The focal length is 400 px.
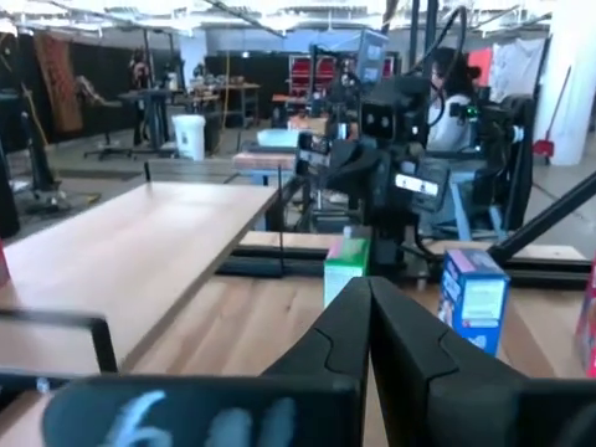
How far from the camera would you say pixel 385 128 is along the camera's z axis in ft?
1.480

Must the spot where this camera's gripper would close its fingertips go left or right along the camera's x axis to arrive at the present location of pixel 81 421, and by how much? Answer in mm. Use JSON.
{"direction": "left", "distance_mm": 40}

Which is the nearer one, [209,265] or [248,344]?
[209,265]

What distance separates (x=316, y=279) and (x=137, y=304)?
14.71 inches

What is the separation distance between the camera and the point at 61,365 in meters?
0.227

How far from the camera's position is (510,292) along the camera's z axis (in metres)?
0.573

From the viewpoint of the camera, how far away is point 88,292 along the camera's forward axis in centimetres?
30.7

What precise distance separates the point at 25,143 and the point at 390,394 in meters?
4.590

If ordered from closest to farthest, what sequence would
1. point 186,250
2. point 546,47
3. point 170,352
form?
point 186,250, point 170,352, point 546,47

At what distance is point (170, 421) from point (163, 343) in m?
0.494

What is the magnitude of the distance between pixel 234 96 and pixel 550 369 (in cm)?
459.4

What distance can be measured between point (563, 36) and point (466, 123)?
382.1cm

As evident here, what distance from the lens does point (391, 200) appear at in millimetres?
437

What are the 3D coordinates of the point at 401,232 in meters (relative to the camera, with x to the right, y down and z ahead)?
(0.156, 0.014, 0.590)

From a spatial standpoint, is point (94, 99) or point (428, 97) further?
point (94, 99)

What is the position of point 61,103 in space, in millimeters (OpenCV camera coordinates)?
(-2386, -1215, 4303)

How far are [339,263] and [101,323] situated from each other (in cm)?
24.7

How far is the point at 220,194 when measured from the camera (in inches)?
21.63

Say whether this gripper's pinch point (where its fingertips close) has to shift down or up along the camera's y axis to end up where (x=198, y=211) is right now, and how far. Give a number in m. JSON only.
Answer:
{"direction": "up", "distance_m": 0.033}

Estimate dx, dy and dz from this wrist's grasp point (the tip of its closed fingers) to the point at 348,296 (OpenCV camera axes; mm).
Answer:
(-9, -3, -17)

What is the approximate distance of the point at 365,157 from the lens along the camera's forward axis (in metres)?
0.434

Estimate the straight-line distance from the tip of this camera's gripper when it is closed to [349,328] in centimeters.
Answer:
3.7

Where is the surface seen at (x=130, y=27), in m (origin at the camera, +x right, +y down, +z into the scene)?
(-1.769, -2.088, 4.464)

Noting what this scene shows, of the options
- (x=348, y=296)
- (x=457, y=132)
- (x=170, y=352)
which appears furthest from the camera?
(x=457, y=132)

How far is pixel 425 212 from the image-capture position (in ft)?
1.390

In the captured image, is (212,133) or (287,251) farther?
(212,133)

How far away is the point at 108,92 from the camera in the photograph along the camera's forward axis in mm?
4604
